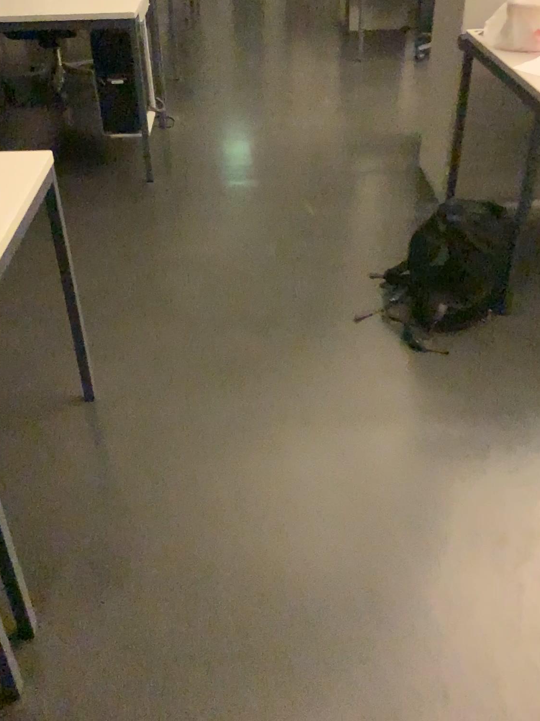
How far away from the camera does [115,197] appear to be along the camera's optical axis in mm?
3372

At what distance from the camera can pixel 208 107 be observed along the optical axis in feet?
14.4

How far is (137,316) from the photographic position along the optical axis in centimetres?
257

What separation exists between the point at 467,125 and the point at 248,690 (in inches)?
89.1

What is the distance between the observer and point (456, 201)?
3.12m

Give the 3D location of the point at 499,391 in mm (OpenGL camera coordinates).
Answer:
(661, -89, -2200)

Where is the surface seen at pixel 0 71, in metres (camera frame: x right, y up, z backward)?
(-1.56, 1.67, -4.38)

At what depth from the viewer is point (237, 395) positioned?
221 centimetres

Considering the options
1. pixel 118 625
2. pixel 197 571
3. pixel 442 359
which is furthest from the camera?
pixel 442 359

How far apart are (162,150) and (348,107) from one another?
1184mm

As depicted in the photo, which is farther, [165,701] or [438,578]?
[438,578]

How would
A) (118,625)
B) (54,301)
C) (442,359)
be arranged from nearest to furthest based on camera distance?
(118,625) → (442,359) → (54,301)

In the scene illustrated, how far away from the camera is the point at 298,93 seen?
457 centimetres

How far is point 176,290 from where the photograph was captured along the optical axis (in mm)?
2697

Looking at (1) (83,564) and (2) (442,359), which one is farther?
(2) (442,359)

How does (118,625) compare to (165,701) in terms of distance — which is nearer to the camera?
(165,701)

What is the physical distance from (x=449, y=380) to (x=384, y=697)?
1018mm

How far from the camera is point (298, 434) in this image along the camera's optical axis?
6.80 feet

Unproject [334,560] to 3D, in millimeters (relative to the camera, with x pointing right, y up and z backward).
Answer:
(144, -446, -1726)

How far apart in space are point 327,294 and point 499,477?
98cm

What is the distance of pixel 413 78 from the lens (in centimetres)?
472

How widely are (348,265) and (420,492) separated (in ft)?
3.81

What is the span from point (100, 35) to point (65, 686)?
2.82m
